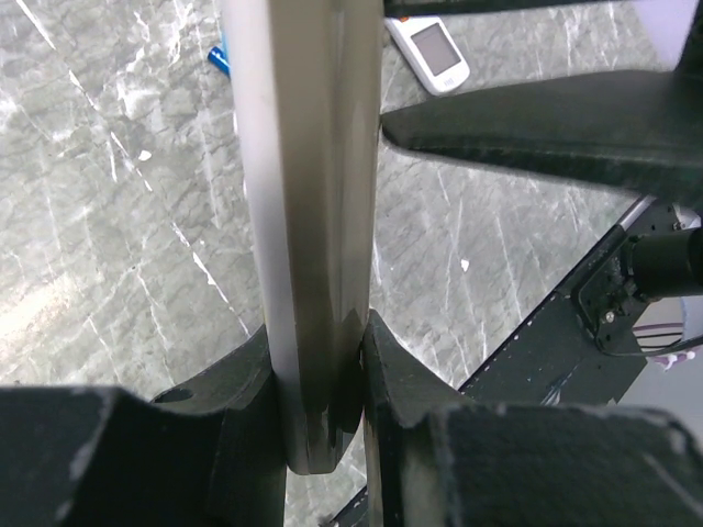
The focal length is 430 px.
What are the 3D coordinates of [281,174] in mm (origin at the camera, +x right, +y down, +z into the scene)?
(-10, -13, 63)

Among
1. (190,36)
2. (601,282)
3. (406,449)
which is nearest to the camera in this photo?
(406,449)

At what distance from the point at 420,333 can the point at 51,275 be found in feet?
0.778

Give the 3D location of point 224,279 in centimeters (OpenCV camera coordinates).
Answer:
(-7.8, 0.8, 26.7)

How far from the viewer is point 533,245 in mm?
387

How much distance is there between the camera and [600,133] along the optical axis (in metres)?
0.071

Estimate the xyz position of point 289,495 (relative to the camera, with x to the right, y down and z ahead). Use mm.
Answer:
(-38, 143, 266)

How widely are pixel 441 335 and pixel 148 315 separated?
205mm

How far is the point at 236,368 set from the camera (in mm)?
91

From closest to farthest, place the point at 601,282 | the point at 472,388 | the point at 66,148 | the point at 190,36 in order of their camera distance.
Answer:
the point at 66,148
the point at 190,36
the point at 472,388
the point at 601,282

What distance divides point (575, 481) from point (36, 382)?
263mm

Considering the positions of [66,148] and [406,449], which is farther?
[66,148]

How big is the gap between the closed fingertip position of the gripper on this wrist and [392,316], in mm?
170

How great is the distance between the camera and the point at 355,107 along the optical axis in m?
0.064

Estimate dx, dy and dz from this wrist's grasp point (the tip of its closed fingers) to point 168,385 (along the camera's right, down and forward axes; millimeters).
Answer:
(-98, 51, 96)

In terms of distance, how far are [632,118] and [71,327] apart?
25.9 cm

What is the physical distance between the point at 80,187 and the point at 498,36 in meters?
0.379

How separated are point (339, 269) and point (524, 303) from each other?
1.095 feet

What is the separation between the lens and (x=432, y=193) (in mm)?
345

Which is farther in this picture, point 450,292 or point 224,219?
point 450,292

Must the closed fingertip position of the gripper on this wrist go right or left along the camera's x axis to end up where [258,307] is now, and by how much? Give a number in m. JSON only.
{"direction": "left", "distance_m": 0.052}

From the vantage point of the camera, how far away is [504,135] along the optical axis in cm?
7.5

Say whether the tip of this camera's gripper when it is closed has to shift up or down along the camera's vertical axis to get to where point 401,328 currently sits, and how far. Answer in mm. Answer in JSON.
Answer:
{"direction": "down", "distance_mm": 28}

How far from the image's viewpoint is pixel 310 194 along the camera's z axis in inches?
2.58

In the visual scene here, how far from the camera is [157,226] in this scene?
25.5 cm

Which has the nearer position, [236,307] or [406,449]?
[406,449]

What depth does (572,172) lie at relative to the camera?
0.236ft
